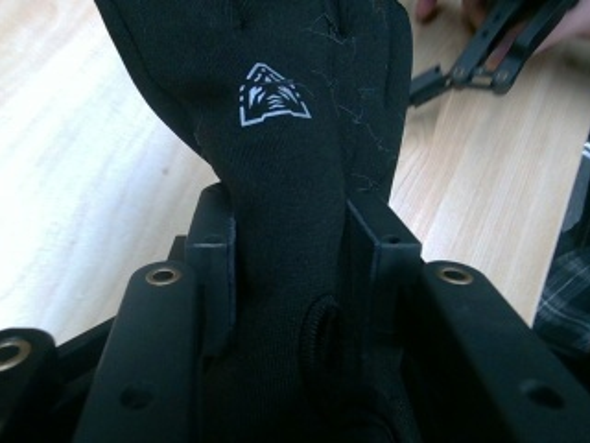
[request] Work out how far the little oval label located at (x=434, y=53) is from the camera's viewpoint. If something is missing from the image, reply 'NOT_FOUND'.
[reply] NOT_FOUND
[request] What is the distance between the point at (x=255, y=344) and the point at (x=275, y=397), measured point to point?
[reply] about 11 mm
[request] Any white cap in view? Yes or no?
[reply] no
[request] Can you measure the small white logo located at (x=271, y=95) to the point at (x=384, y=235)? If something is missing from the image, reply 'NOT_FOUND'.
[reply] about 42 mm
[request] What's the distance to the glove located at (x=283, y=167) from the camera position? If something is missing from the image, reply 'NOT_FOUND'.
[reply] about 92 mm
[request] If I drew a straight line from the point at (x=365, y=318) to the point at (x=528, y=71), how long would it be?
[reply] about 321 mm
